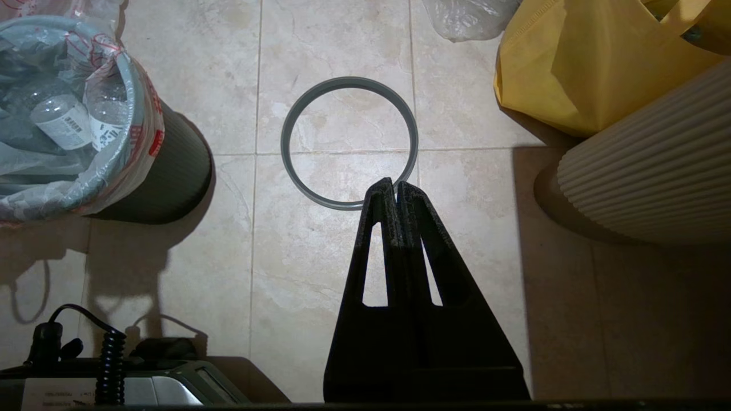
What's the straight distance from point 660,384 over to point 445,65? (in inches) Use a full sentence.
Measured point to point, point 660,384 and point 445,65 are 27 in apart.

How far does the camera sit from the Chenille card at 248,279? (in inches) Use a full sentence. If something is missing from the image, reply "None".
None

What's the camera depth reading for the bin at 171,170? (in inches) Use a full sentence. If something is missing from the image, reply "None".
The distance from the camera to the bin at 171,170 is 22 in.

